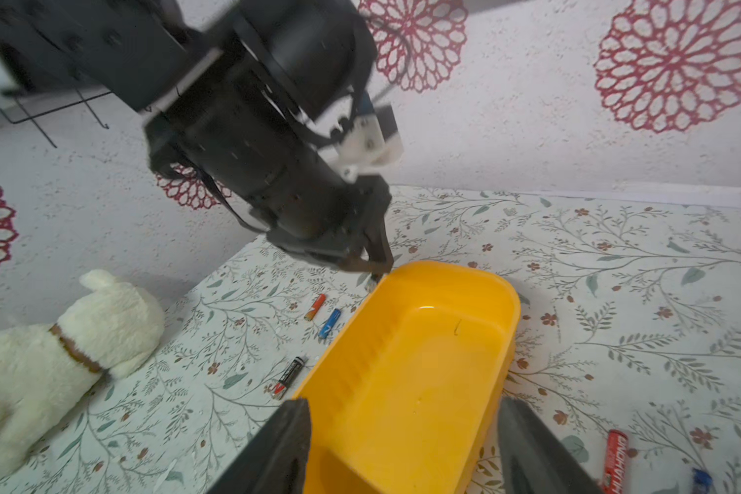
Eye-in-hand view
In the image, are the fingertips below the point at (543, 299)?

Yes.

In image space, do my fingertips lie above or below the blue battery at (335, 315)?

In the 2D image, the fingertips are below the blue battery at (335, 315).

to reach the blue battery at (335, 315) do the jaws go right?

no

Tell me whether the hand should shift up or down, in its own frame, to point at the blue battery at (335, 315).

Move down.

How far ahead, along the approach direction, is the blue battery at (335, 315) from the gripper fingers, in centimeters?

Close to 30.5 cm.

